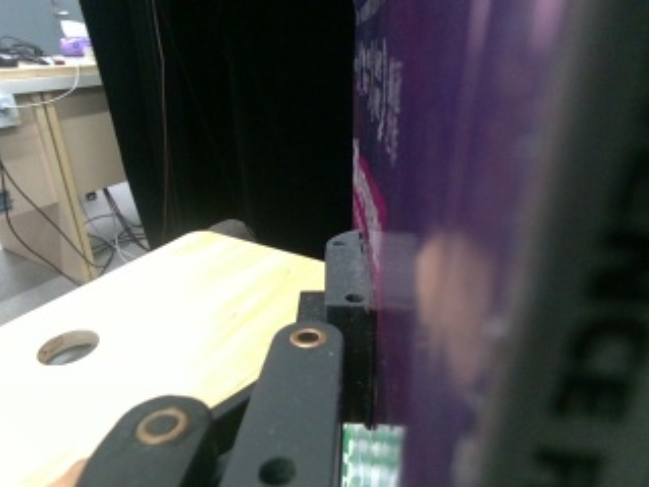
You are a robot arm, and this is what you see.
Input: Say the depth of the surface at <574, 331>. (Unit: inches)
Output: About 1.6 in
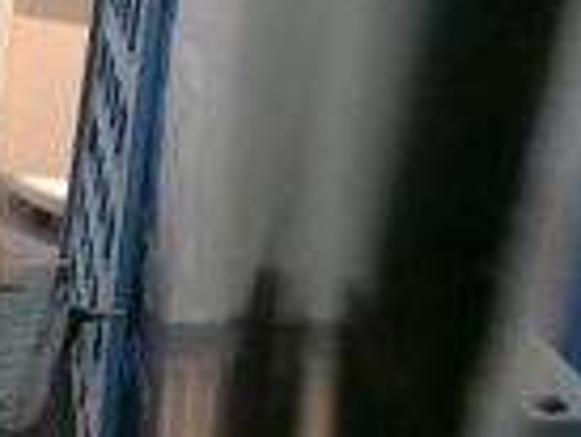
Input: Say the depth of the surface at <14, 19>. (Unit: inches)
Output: About 54.5 in
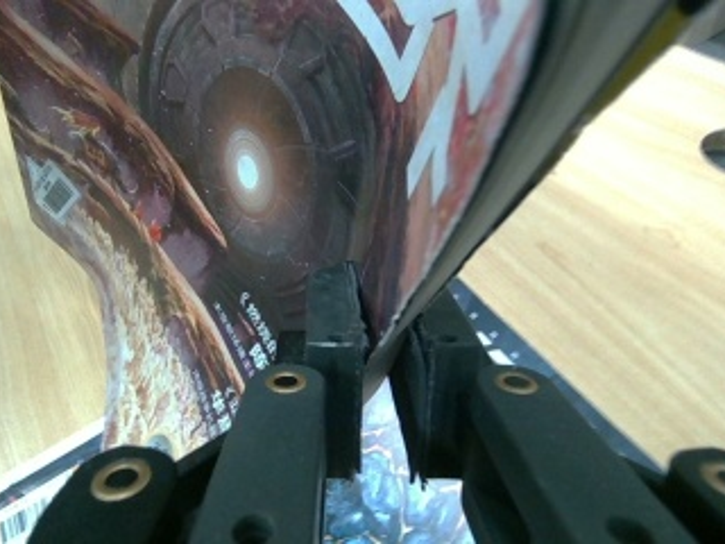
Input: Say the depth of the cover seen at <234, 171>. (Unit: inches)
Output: About 5.6 in
